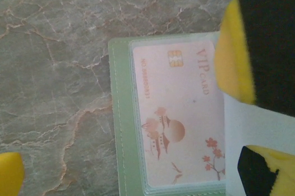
How long is the pink card at (x=175, y=121) from one end to the other?
A. 16.9 cm
B. 33.2 cm
C. 8.6 cm
D. 4.4 cm
C
So how far away from us is the green wallet at (x=119, y=126) in this picture?
A. 13.6 cm
B. 8.8 cm
C. 20.9 cm
D. 32.2 cm
A
Is the pink card at (x=175, y=121) small enough across to fit a 6.5 cm opening?
A. No
B. Yes
B
